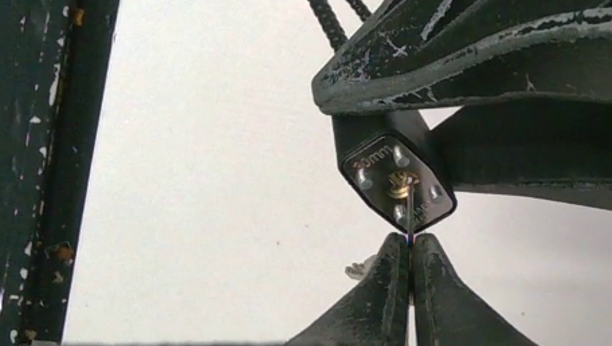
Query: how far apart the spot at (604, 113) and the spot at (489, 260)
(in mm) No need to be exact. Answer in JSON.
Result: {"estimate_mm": 349}
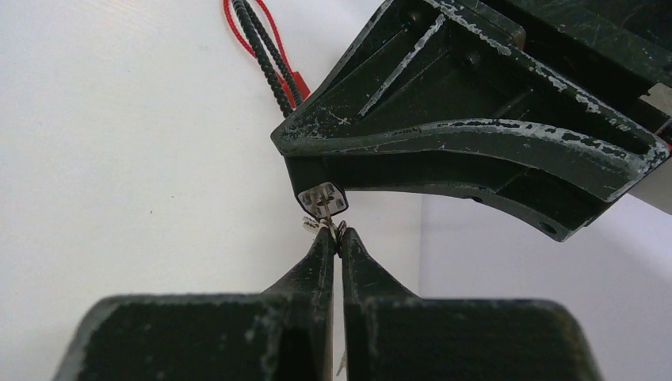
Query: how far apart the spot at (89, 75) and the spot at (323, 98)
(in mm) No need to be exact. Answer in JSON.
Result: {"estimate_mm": 223}
